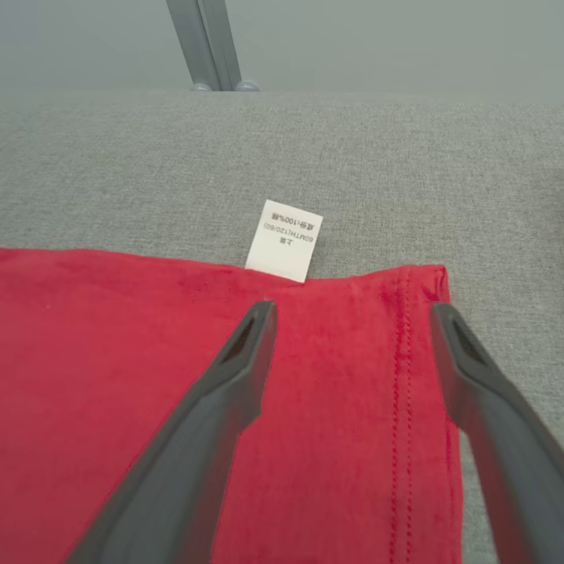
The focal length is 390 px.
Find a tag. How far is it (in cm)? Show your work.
Position in the image: (285, 239)
Endpoints: (274, 274), (293, 207)
Apparent size = √((293 - 274)² + (274 - 207)²) = 70 px
Actual size ≈ 3.0 cm
Distance from the camera = focal length · actual size / apparent size = 390 · 3.0 / 70 = 16.7 cm
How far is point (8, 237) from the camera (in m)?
0.188
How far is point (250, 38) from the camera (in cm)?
53.0
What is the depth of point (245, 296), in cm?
16.0
